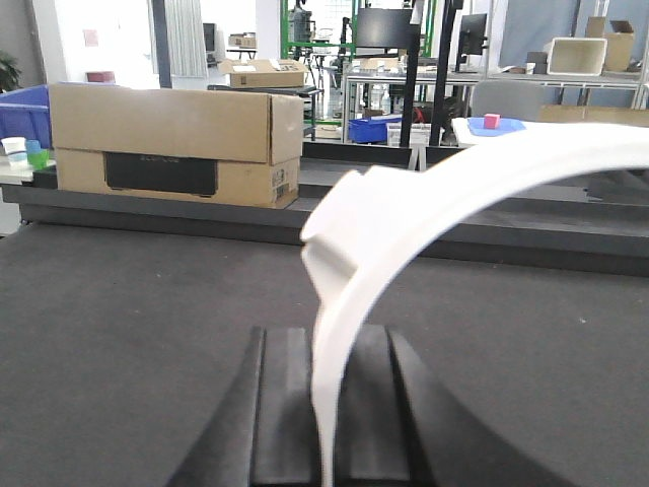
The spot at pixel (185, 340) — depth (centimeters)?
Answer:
70.7 centimeters, roughly.
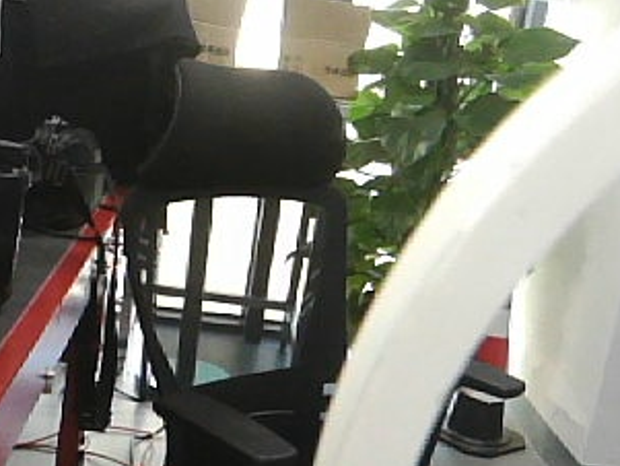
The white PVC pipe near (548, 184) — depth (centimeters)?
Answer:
8.5 centimeters, roughly.
